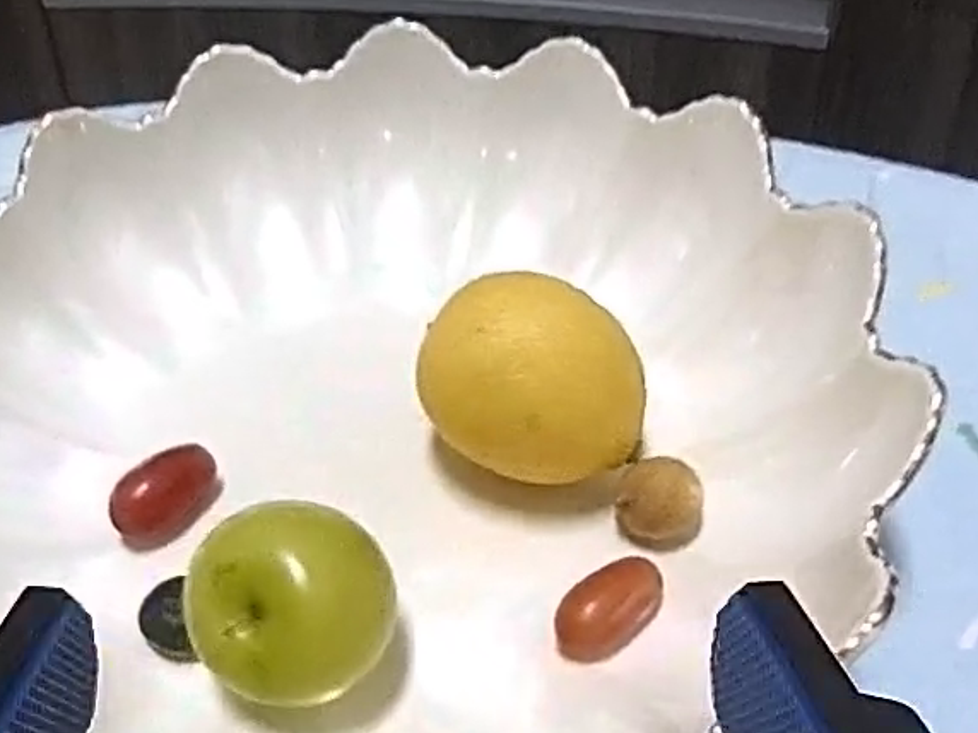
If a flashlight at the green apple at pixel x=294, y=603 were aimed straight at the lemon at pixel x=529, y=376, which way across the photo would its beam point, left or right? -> right
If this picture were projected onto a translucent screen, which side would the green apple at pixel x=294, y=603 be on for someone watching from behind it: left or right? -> right
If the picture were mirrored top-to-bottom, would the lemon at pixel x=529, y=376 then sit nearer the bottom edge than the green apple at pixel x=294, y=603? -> yes
